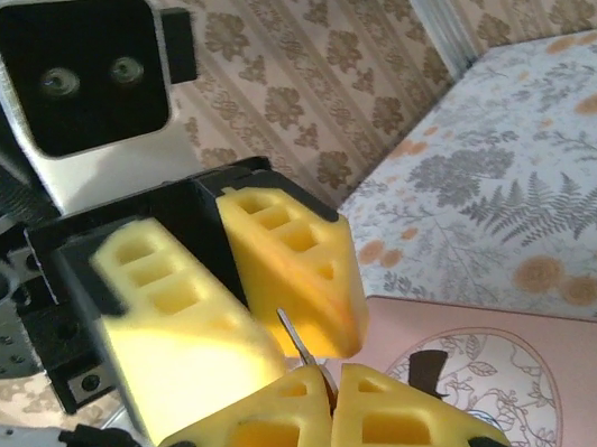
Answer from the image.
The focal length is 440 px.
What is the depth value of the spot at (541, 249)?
Its depth is about 38 cm.
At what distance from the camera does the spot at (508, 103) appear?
Roughly 58 cm from the viewpoint.
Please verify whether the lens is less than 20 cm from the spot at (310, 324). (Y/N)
Y.
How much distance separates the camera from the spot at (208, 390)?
It's 9 cm away.
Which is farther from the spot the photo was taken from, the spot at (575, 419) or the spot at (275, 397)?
The spot at (575, 419) is the more distant one.
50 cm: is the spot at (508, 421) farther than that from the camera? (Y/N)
N.
